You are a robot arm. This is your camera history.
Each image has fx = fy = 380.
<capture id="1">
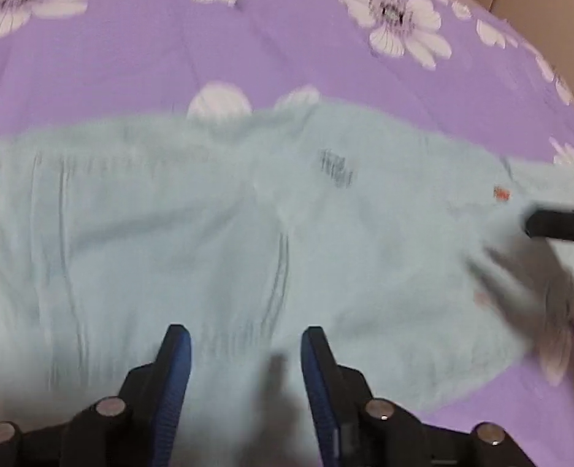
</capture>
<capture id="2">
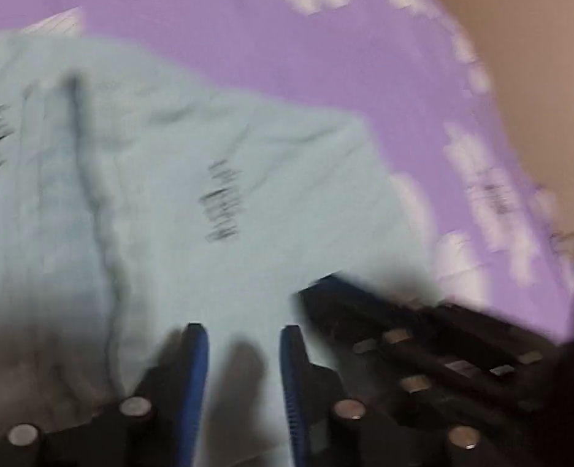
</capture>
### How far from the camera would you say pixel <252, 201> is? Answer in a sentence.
Pixel <252, 201> has a depth from the camera of 17.8 centimetres.

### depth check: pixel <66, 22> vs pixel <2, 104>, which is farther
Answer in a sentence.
From the camera's viewpoint, the farther of pixel <66, 22> and pixel <2, 104> is pixel <66, 22>.

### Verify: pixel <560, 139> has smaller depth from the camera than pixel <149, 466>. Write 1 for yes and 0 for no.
0

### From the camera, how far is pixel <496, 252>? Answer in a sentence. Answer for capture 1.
Pixel <496, 252> appears at a camera distance of 24.2 centimetres.

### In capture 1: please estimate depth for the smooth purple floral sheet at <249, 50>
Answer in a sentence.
The estimated depth of the smooth purple floral sheet at <249, 50> from the camera is 33.5 centimetres.

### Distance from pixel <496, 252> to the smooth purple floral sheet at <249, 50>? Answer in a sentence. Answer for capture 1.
The smooth purple floral sheet at <249, 50> and pixel <496, 252> are 28.1 centimetres apart.

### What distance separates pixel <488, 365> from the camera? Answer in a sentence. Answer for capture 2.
The distance from the camera to pixel <488, 365> is 10.4 centimetres.

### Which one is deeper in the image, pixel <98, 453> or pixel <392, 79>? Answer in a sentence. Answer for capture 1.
As for pixel <392, 79> and pixel <98, 453>, the farther away is pixel <392, 79>.

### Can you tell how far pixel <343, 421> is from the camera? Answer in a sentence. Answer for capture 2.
The distance between the lens and pixel <343, 421> is 7.5 centimetres.

